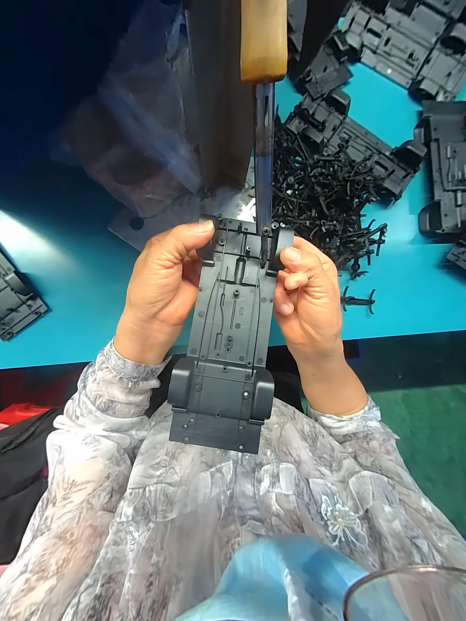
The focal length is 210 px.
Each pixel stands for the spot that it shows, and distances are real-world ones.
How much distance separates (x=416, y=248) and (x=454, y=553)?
1.120 feet

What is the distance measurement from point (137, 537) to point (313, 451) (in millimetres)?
190

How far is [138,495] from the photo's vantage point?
7.61 inches

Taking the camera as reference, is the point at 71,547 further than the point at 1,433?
No

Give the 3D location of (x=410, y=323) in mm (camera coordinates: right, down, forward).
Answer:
(297, 22, 355)

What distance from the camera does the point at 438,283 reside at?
12.79 inches

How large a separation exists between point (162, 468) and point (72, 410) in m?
0.131

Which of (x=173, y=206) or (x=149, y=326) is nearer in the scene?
(x=149, y=326)

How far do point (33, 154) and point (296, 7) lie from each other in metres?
0.402

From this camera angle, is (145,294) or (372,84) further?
(372,84)

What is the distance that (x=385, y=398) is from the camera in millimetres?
1074

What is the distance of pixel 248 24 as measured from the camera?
3.73 inches

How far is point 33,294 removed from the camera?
0.281 meters

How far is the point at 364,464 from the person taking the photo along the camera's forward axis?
0.806 feet

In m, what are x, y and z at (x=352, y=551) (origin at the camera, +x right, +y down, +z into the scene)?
(0.096, 0.194, 0.171)

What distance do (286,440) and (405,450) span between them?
4.198 feet

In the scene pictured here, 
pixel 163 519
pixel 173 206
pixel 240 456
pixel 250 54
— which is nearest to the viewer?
pixel 250 54

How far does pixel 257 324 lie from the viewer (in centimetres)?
18.9

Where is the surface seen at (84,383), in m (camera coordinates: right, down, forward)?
(-0.177, 0.087, 0.253)

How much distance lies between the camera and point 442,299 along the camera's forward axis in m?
0.328

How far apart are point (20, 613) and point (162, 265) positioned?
0.853 feet

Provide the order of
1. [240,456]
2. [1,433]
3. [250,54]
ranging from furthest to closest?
[1,433]
[240,456]
[250,54]

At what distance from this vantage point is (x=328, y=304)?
0.185 metres
